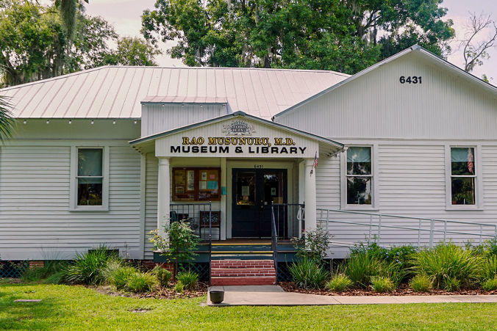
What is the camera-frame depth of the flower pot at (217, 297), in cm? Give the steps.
Edges: (209, 295), (224, 295)
Real size parallel to the image plane ≈ 27.5 cm
Apparent size = 224 - 209 = 15 px
Focal length ≈ 470 px
Distance = focal length · real size / apparent size = 470 · 27.5 / 15 = 861.7 cm
